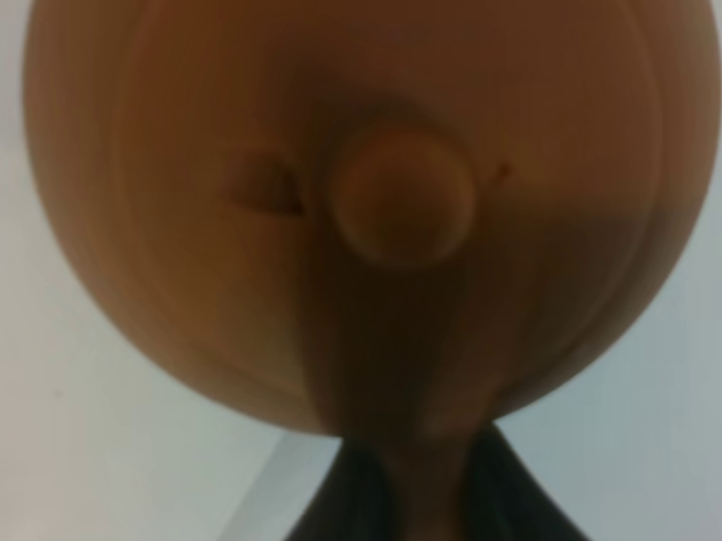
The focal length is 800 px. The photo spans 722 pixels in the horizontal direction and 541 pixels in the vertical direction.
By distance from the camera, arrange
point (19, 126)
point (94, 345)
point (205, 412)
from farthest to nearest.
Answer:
1. point (205, 412)
2. point (94, 345)
3. point (19, 126)

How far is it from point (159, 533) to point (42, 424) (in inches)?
6.62

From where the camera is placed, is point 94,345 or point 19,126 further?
point 94,345

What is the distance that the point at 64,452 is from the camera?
32.7 centimetres

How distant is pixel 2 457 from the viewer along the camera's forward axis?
0.294m

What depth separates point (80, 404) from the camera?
31.1 centimetres

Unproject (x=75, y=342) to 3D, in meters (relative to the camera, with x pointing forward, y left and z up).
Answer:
(0.280, 0.097, -0.025)

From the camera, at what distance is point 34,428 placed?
0.978 ft

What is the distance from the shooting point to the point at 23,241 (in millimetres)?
226

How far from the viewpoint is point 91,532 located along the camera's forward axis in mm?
387

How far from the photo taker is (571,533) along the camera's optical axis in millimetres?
85

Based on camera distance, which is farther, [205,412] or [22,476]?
[205,412]

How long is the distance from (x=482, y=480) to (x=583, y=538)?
0.017m

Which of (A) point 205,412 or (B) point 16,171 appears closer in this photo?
(B) point 16,171

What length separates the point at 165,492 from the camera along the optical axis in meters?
0.417

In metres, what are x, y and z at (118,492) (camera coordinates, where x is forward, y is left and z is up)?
(0.382, 0.113, -0.103)

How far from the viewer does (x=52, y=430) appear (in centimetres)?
31.0

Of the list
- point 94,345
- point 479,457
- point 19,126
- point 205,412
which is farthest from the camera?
point 205,412

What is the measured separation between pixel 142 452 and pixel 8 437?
0.306ft

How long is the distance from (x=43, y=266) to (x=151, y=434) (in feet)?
0.498

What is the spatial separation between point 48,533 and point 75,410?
0.081m

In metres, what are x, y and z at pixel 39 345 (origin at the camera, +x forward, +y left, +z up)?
(0.266, 0.104, -0.024)

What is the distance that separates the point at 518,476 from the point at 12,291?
184 mm
